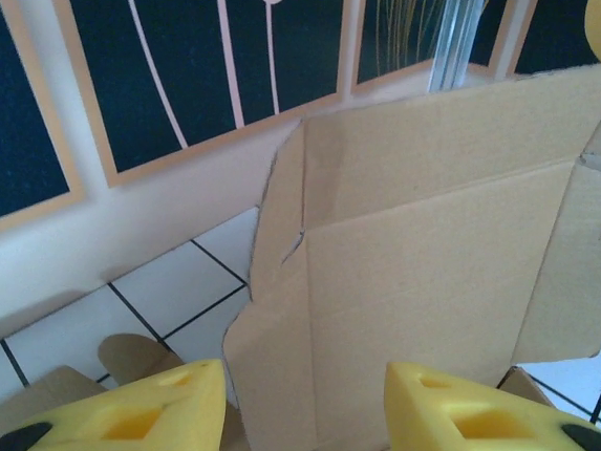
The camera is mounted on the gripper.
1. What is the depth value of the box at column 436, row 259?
~0.189 metres
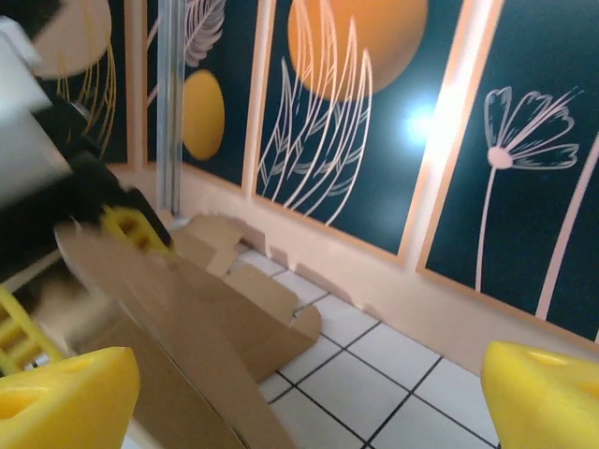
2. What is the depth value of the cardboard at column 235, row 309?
~0.541 metres
